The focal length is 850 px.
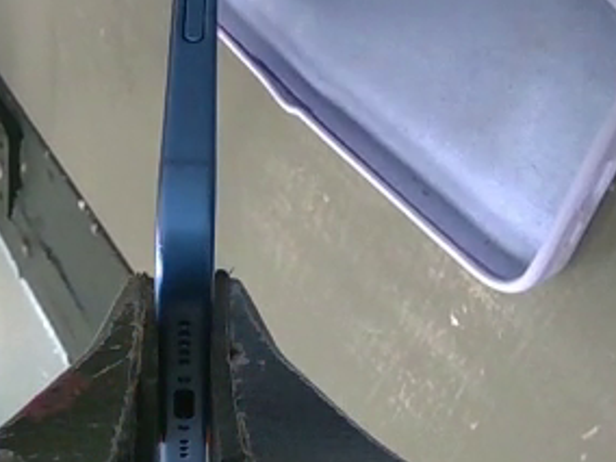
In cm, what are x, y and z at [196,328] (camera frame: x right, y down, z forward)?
(-1.6, 1.4, 12.0)

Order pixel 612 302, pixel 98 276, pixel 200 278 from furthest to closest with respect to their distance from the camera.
pixel 98 276, pixel 612 302, pixel 200 278

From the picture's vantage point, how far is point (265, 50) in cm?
25.2

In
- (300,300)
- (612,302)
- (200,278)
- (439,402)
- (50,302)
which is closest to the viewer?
(200,278)

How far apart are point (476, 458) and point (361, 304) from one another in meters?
0.054

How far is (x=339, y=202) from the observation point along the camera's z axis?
25.5 cm

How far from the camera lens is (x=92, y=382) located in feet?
0.313

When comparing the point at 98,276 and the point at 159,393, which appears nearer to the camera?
the point at 159,393

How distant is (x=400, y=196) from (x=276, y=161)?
70 millimetres

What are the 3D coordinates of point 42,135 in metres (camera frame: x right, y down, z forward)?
(-0.147, -0.053, 0.455)

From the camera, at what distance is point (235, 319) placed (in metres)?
0.120

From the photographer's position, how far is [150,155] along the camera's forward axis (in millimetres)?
350

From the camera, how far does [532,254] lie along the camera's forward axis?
0.647 feet

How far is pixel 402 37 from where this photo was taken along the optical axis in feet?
0.693

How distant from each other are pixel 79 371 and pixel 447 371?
154 millimetres

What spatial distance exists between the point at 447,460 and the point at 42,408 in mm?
179

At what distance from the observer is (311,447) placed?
0.263ft

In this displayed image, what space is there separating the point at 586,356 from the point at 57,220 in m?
0.332

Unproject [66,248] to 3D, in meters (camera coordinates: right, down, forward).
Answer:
(-0.134, 0.010, 0.460)

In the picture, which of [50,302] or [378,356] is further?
[50,302]

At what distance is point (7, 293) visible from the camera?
1.904 ft

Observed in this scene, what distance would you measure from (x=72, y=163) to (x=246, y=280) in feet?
0.528
